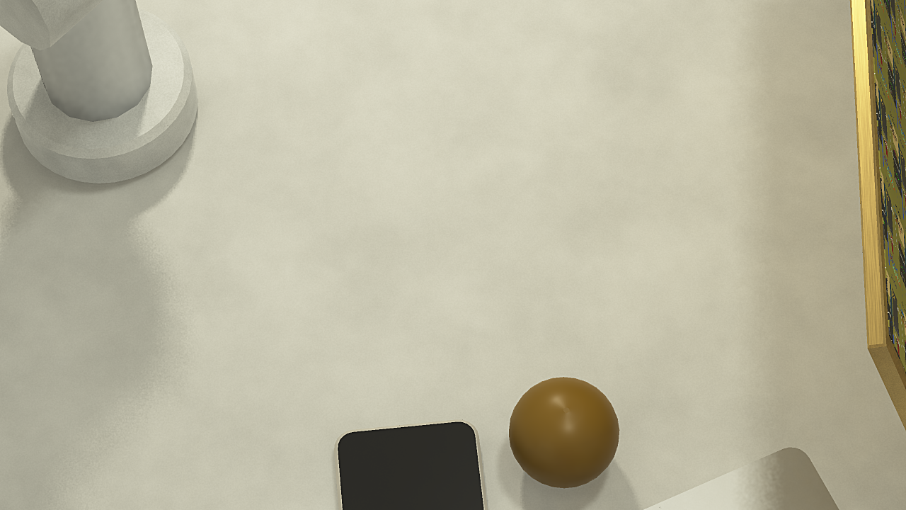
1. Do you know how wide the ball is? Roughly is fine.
~56 mm
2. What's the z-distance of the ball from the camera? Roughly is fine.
~971 mm
